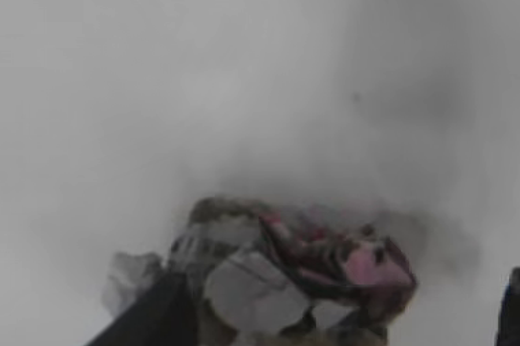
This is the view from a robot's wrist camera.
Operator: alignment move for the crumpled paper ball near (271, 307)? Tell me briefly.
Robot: Move the gripper 1.3 cm left and 0.1 cm down.
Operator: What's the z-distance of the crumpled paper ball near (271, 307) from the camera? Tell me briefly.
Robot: It's roughly 11.8 cm from the lens.
